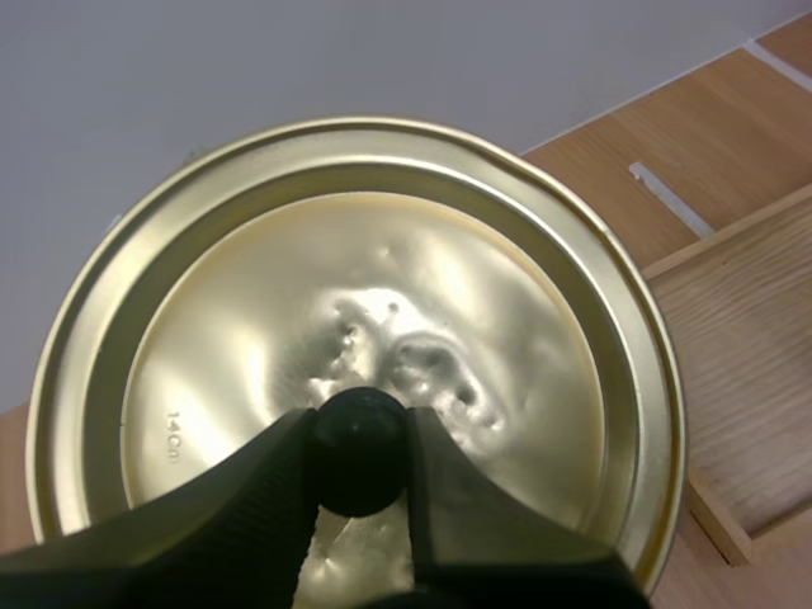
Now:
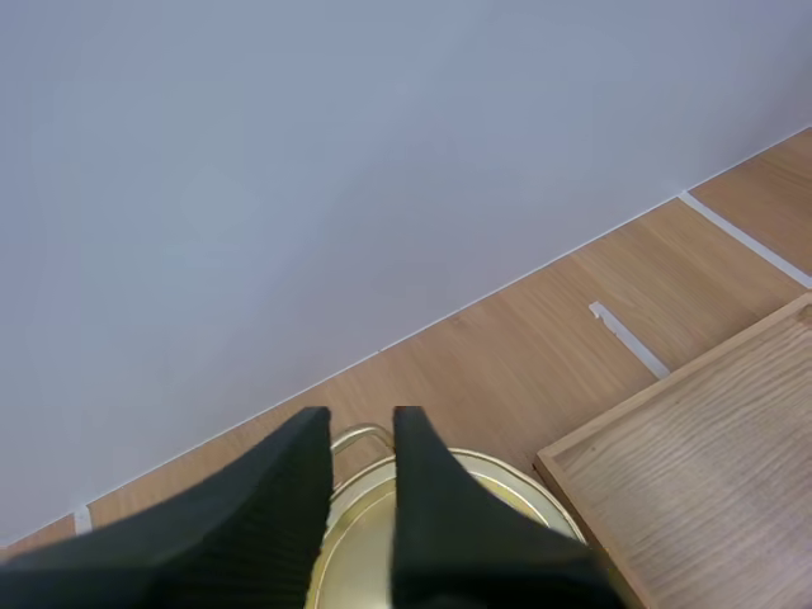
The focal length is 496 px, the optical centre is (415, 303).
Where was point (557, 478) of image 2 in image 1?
hidden
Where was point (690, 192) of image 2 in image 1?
[758, 41]
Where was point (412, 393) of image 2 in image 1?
hidden
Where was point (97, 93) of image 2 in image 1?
out of view
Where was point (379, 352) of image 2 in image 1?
hidden
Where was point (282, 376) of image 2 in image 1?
hidden
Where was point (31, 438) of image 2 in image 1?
[28, 279]
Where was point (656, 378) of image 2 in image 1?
[701, 240]
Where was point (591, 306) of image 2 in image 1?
[631, 167]
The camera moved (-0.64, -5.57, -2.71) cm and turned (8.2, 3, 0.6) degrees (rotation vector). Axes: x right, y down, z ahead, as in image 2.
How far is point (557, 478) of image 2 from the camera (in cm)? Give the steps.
In image 1: hidden, so can't triangulate
Depth ≈ 33.3 cm
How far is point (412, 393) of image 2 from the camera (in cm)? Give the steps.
In image 1: hidden, so can't triangulate
Depth ≈ 41.1 cm
